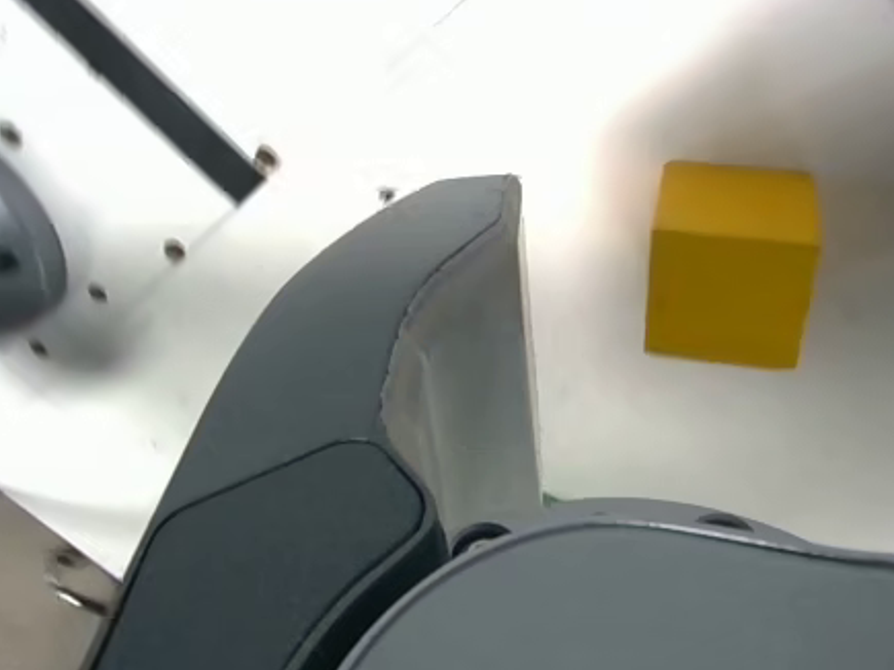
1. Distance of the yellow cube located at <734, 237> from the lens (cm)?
The distance between the lens and the yellow cube located at <734, 237> is 19.3 cm.
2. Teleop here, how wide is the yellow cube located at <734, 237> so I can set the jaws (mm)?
To fit around the yellow cube located at <734, 237>, the fingers should spread 40 mm.
